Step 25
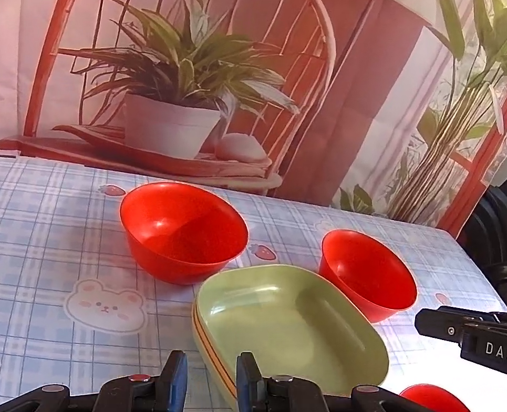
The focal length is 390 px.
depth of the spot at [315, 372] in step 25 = 0.313 metres
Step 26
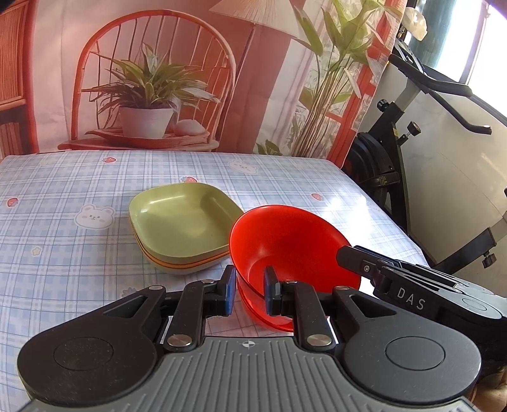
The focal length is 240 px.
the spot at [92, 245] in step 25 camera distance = 0.347 metres
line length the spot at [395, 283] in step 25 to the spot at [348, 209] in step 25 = 0.354 metres
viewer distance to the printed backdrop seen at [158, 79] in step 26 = 0.472 metres
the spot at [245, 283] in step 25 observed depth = 0.341 metres
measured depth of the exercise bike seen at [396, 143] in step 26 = 0.738 metres
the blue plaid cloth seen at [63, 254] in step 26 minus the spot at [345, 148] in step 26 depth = -0.578 metres
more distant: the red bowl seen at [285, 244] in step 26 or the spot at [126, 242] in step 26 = the spot at [126, 242] in step 26
